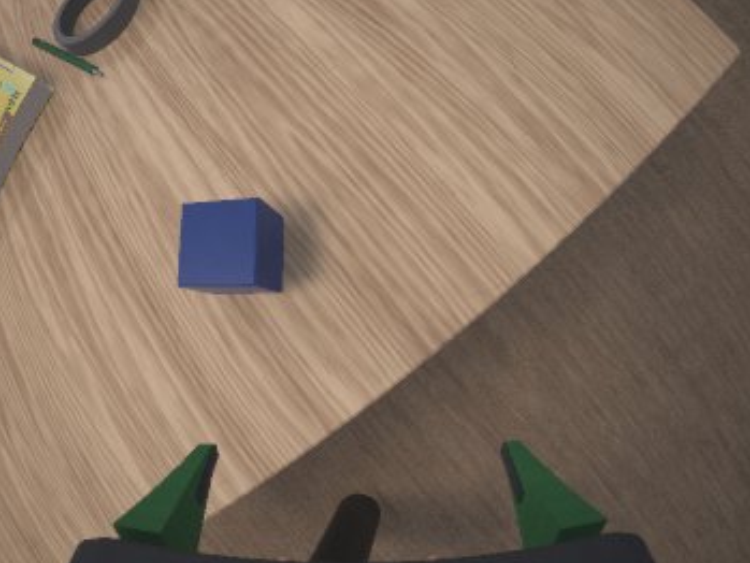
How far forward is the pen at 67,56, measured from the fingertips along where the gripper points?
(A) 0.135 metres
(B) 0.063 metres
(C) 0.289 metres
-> (C)
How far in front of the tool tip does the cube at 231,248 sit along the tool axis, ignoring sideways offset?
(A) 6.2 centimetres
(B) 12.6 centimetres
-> (B)
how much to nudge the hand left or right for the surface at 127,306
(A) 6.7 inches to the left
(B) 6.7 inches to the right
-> (A)
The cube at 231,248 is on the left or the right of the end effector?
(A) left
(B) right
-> (A)
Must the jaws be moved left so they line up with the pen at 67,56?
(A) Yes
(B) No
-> (A)
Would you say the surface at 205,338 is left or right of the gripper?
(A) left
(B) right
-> (A)
